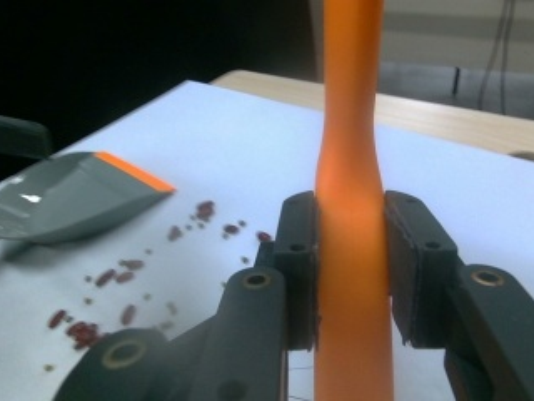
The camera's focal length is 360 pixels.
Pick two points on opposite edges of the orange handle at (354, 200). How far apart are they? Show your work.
True span ≈ 1.7 cm
Opposite edges: (319, 200), (382, 200)
Apparent span = 382 - 319 = 63 px
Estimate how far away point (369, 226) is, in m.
0.091
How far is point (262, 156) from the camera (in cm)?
41.5
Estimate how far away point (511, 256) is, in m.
0.258
